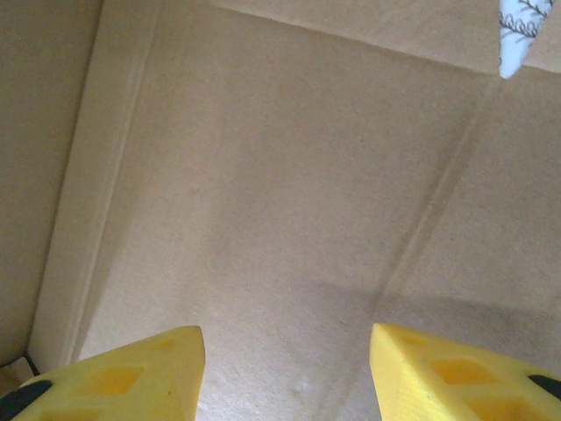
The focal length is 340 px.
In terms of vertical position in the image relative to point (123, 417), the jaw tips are further up.
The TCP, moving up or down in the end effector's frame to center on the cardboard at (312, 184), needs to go 2.4 centimetres up.
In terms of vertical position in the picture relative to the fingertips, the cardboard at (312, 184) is further up.
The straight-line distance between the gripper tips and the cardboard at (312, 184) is 6.2 centimetres.
